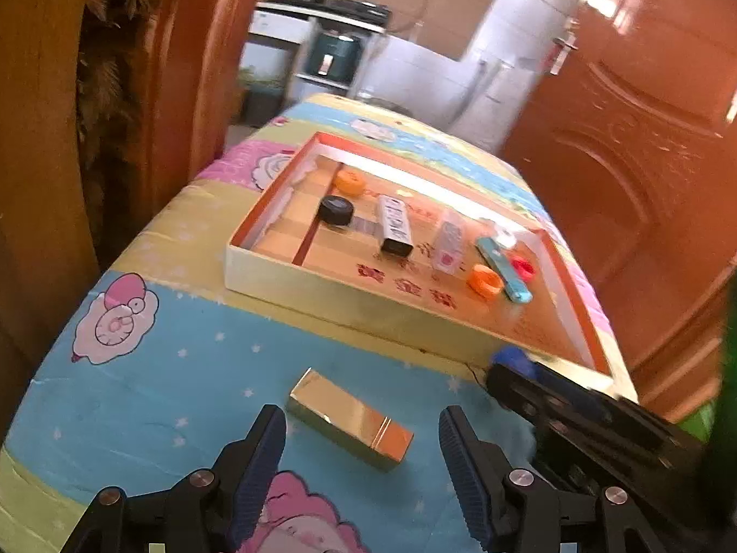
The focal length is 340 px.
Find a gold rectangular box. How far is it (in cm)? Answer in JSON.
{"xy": [349, 425], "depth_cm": 14.7}
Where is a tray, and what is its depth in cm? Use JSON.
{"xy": [316, 290], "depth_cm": 18.2}
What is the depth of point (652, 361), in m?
0.522
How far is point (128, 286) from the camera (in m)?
0.163
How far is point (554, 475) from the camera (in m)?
0.099
